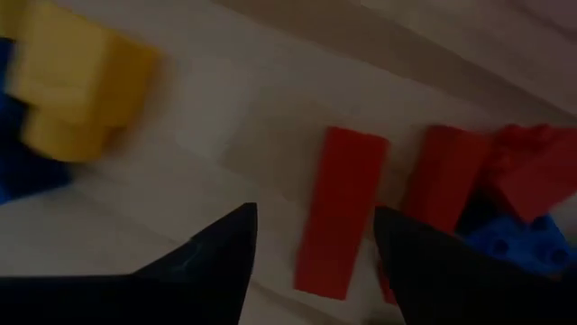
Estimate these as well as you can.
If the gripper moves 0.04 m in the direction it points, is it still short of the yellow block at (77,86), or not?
No
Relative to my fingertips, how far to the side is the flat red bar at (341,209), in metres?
Maybe 0.010 m right.
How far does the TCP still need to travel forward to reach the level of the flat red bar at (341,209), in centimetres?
It's 1.2 cm.
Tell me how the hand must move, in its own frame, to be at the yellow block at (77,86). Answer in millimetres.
Shift 91 mm left, 45 mm up and 16 mm forward.
